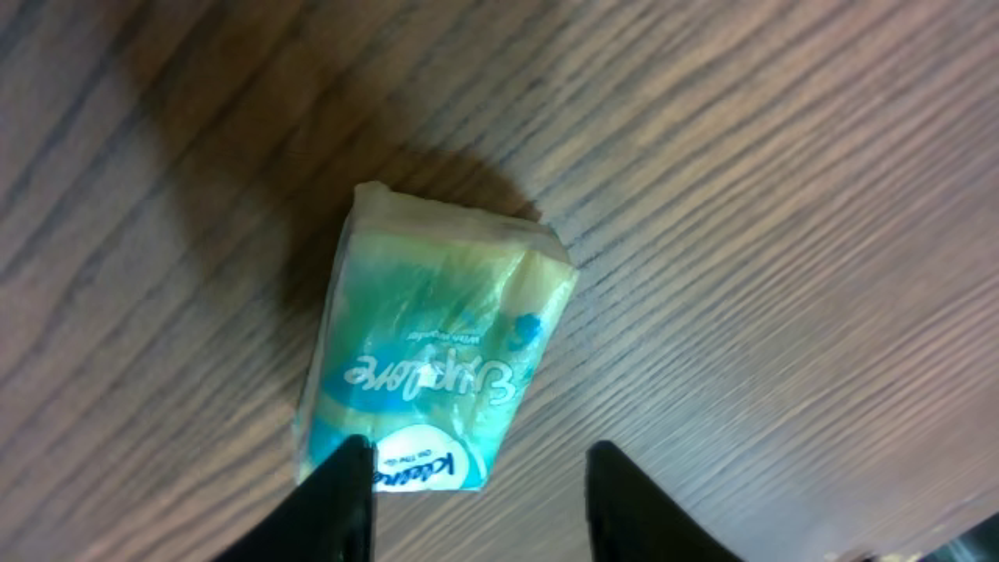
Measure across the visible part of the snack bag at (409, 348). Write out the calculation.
True size ≈ 4.9 cm
Opposite edges: (321, 326), (530, 379)
Size in the image = √((530 - 321)² + (379 - 326)²) = 216 px
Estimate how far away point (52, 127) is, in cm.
9.4
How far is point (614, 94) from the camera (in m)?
0.120
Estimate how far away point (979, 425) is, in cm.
26.5
